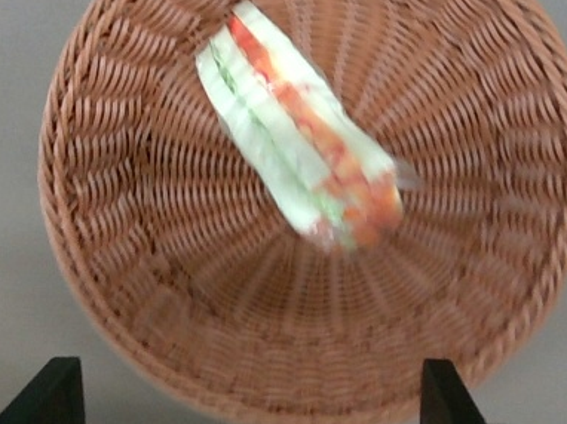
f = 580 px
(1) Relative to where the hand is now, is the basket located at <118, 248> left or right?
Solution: left
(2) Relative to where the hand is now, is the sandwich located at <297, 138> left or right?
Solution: right
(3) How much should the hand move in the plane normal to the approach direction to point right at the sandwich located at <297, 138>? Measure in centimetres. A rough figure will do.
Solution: 1 cm to the right, 6 cm up
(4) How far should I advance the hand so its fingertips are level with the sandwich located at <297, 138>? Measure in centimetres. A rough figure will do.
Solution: about 9 cm
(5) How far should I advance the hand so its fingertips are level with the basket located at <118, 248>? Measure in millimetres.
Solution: about 178 mm
